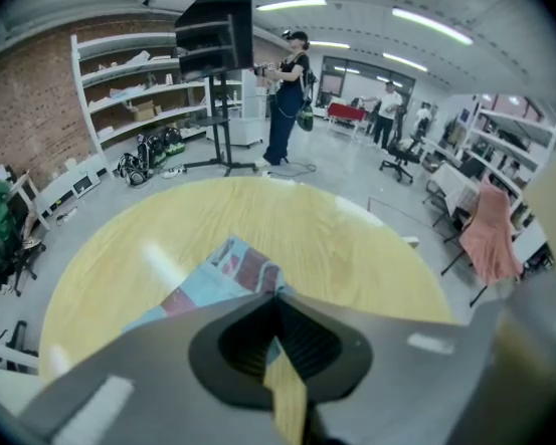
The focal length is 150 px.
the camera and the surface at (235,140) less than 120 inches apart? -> yes
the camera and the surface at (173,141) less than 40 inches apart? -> no
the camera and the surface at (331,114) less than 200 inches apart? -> yes
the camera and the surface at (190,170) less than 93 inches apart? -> yes
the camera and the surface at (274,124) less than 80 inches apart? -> yes
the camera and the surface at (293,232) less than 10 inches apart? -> yes
